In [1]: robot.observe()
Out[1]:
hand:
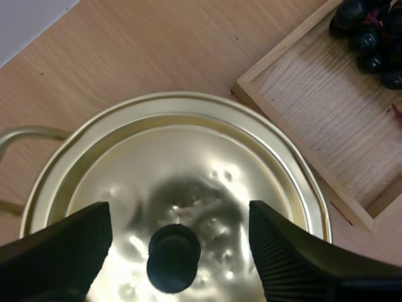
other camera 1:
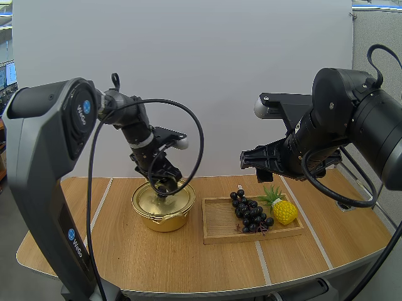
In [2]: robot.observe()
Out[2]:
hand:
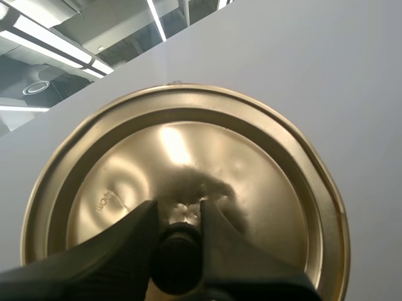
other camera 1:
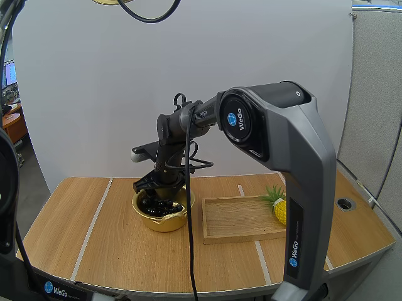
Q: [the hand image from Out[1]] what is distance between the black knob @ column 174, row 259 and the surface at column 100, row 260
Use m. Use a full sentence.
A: The direct distance between the black knob @ column 174, row 259 and the surface at column 100, row 260 works out to 0.03 m.
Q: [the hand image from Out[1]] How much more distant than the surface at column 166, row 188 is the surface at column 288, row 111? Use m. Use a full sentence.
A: With the surface at column 166, row 188 set to zero depth, the surface at column 288, row 111 sits at 0.07 m.
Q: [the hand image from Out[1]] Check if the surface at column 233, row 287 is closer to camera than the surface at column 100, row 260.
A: no
